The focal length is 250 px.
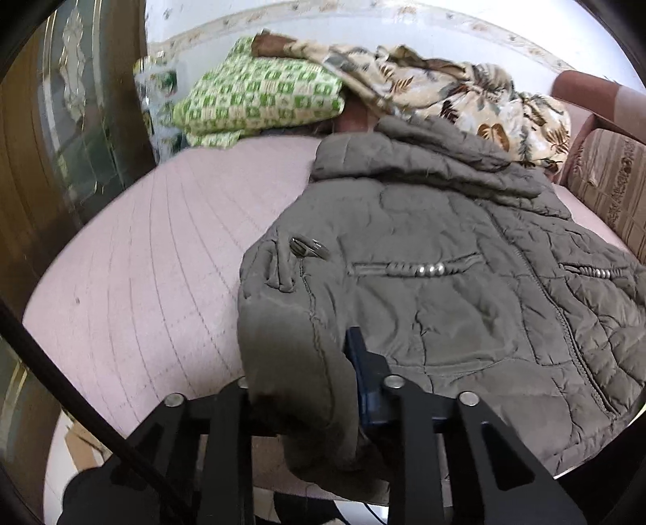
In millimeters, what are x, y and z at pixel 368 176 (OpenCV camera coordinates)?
(67, -132, 331)

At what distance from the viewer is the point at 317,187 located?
0.306m

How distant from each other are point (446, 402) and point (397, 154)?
344 mm

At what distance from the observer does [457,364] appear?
130 mm

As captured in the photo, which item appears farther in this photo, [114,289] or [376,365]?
[114,289]

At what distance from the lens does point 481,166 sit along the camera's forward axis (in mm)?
316

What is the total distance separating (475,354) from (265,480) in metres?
0.149

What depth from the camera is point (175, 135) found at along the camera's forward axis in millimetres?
782

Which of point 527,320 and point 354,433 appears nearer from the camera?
point 354,433

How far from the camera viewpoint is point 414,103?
533mm

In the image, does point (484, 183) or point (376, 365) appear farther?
point (484, 183)

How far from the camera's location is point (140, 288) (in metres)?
0.213

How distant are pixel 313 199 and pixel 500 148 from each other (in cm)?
40.5

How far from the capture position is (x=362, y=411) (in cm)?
6.9

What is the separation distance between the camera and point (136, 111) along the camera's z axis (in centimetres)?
65.3

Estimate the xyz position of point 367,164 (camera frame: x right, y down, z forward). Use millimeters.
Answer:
(65, -148, 326)

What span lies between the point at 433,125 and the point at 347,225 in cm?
32.0

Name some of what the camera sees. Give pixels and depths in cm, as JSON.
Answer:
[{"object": "grey quilted jacket", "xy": [443, 282], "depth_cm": 18.2}]
